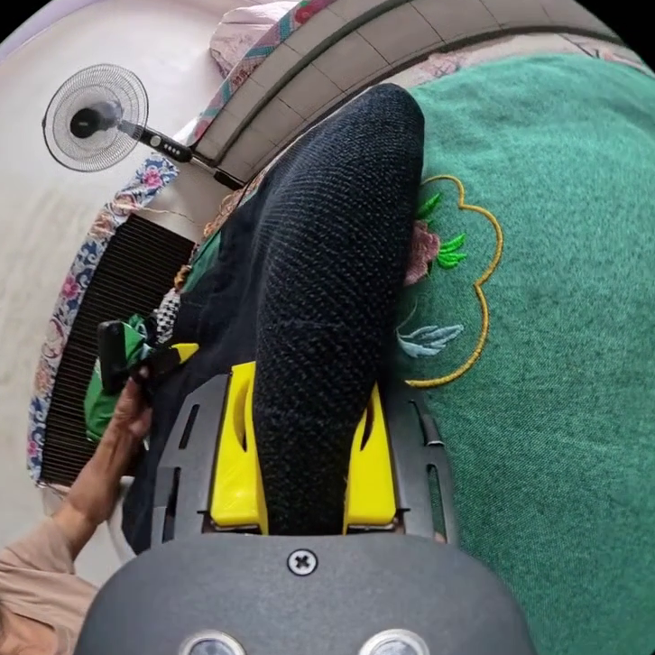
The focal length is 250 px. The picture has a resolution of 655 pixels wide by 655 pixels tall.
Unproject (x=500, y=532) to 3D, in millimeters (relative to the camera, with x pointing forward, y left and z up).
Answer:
(83, -91, -98)

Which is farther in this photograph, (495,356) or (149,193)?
(149,193)

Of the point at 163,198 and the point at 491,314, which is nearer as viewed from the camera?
the point at 491,314

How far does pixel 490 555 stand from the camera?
0.258ft

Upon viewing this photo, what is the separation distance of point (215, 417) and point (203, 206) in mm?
1697

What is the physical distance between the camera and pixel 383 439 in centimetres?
7.7

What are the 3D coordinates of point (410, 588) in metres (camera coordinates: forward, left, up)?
(0.032, -0.018, -0.051)

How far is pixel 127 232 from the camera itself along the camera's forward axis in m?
1.07

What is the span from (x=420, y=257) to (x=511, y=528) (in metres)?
0.19

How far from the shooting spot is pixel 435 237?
190 millimetres

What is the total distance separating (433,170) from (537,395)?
22.1 cm

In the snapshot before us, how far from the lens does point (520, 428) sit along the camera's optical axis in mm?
102

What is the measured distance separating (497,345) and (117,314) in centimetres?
146.7

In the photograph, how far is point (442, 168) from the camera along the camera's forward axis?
21.2cm

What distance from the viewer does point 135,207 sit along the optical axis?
1093 mm

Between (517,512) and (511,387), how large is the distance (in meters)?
0.07

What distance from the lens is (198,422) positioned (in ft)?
0.26

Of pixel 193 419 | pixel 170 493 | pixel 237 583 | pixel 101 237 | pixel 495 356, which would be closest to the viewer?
pixel 237 583

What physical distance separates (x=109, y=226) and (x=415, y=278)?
154.6 centimetres

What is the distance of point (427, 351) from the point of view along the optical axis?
0.16 m

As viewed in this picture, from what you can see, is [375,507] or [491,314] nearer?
[375,507]

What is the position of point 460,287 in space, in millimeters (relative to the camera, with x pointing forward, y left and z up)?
(161, -90, 29)

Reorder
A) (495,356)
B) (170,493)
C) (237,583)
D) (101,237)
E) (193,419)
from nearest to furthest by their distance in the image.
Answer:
(237,583), (170,493), (193,419), (495,356), (101,237)
